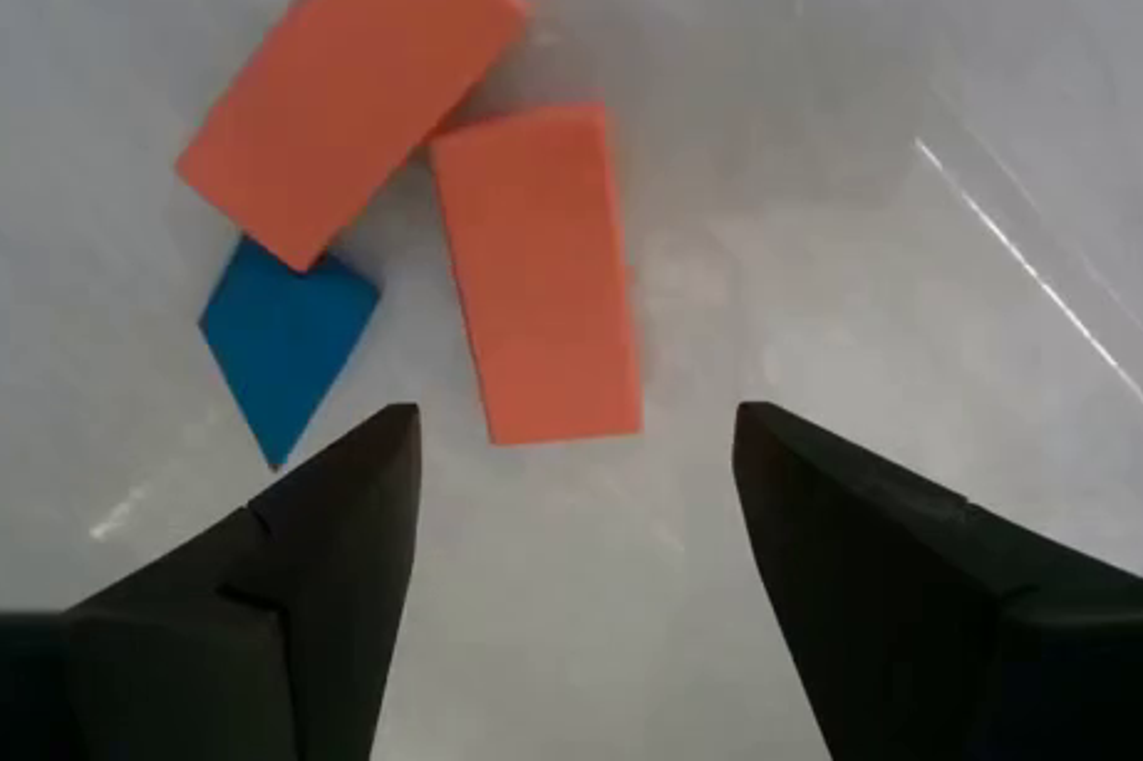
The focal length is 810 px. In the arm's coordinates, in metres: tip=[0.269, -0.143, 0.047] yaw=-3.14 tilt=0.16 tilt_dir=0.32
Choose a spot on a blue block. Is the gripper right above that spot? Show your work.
Blue block: pixel (291, 340)
Going straight down, the gripper lands at: (613, 320)
Error right in the picture ≈ -0.059 m
Error up in the picture ≈ -0.006 m
Picture right, in the arm's axes = (cos(yaw), sin(yaw)) = (cos(-3.14), sin(-3.14)) = (-1.000, -0.002)
Picture up, in the arm's axes = (-sin(yaw), cos(yaw)) = (0.002, -1.000)
Move = error right × picture right + error up × picture up = -0.059 × (-1.000, -0.002) + (-0.006) × (0.002, -1.000) = (0.059, 0.006) m
New position = tip + move = (0.269, -0.143) + (0.059, 0.006) = (0.328, -0.137) m
Length of the move = √(0.059² + 0.006²) = 0.059 m
Lined up (within 0.02 m)? 0.059 ≥ 0.02, so no
